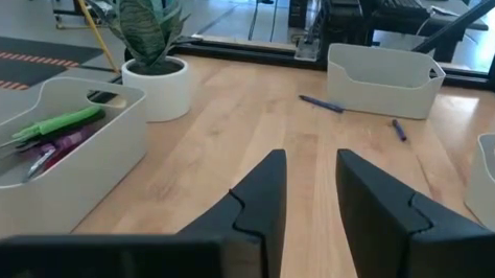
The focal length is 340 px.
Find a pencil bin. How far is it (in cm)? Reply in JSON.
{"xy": [396, 72], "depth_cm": 66.1}
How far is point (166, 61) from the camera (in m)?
0.52
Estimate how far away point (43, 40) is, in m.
3.40
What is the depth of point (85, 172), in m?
0.31
